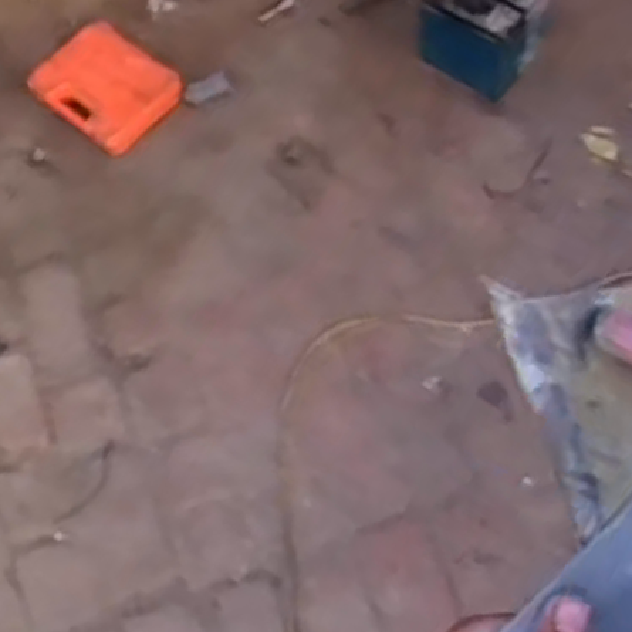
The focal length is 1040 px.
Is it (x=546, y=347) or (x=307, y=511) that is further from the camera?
(x=307, y=511)

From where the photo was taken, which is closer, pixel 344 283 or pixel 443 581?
pixel 443 581

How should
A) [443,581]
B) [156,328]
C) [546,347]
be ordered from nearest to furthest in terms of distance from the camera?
[546,347]
[443,581]
[156,328]

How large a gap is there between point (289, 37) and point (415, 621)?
41.56 inches

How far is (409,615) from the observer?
1.52 m

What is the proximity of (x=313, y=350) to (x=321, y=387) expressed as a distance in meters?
0.06

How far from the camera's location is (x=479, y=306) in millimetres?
1723

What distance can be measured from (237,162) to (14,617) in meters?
0.82

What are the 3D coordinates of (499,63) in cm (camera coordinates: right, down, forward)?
(32.9, -45.4, 186.0)

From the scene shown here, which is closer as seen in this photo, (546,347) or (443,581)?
(546,347)

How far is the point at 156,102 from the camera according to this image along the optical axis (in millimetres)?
1856

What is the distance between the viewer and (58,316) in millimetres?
1736

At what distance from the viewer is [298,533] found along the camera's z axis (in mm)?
1556

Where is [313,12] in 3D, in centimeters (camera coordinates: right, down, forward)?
(-0.5, -56.9, 193.5)

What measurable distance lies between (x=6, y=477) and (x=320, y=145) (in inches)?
30.34

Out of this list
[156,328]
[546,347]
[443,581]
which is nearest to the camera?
[546,347]

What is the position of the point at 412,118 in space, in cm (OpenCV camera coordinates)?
(17.3, -35.4, 185.5)

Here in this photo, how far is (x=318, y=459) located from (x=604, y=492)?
1.17 meters

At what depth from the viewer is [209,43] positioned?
1.86 metres

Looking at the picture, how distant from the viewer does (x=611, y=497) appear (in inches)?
17.90

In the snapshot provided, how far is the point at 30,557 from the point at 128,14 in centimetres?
105.2

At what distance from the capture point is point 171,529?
158.6 cm

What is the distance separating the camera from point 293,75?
6.179ft
